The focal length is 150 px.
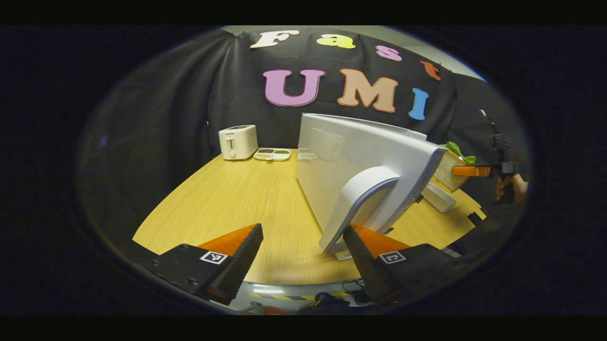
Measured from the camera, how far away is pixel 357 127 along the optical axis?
5.92 inches

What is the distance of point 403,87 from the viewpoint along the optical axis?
0.582m

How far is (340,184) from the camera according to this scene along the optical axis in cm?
19.2

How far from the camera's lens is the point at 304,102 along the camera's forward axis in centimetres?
66.1

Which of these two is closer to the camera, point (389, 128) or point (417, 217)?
point (417, 217)

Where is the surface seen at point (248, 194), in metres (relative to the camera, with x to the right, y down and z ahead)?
(-0.147, 0.065, 0.384)

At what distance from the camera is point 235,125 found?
0.713 meters

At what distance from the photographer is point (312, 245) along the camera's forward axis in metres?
0.243

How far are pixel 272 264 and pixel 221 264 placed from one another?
17.0 cm

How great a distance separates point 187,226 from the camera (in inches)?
9.08

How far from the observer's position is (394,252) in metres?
0.072

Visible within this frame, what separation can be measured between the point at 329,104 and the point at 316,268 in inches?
28.87

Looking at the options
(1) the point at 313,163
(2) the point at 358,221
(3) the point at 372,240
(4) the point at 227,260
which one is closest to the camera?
(4) the point at 227,260

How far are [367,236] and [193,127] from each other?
86.7cm

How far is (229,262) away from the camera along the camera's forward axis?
7.0 centimetres

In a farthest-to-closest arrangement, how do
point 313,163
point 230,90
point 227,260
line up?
point 230,90
point 313,163
point 227,260

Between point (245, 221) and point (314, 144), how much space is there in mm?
227

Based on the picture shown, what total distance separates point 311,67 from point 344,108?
0.293 meters

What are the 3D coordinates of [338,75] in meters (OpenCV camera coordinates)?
(0.172, -0.538, 0.579)

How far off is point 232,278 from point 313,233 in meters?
0.227

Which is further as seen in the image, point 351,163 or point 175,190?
point 175,190

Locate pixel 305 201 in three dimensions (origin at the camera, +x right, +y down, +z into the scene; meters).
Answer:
(0.007, 0.081, 0.378)

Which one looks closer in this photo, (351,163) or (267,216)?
(351,163)
